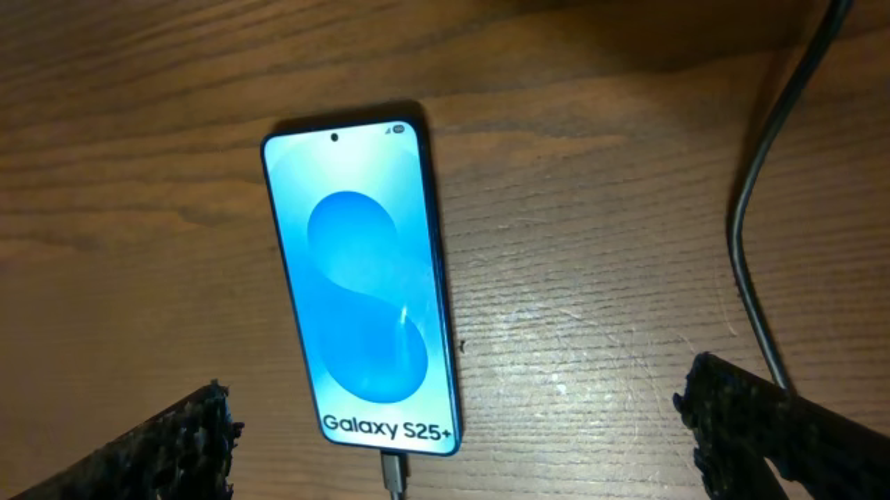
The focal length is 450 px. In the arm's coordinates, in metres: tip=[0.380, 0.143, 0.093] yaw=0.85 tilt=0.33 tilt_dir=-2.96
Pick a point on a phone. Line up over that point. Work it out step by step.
Phone: at (348, 167)
Where the gripper would land: (504, 280)
Gap right in the image ≈ -0.064 m
Gap up in the image ≈ 0.045 m
Image right, in the arm's axes = (cos(yaw), sin(yaw)) = (cos(0.85), sin(0.85)) = (0.660, 0.751)
Image up, in the arm's axes = (-sin(yaw), cos(yaw)) = (-0.751, 0.660)
Move = gap right × image right + gap up × image up = -0.064 × (0.660, 0.751) + 0.045 × (-0.751, 0.660) = (-0.076, -0.018) m
New position = tip + move = (0.380, 0.143) + (-0.076, -0.018) = (0.304, 0.125) m
Distance to move = √((-0.076)² + (-0.018)²) = 0.078 m
Lined up already (within 0.02 m)? 0.078 ≥ 0.02, so no
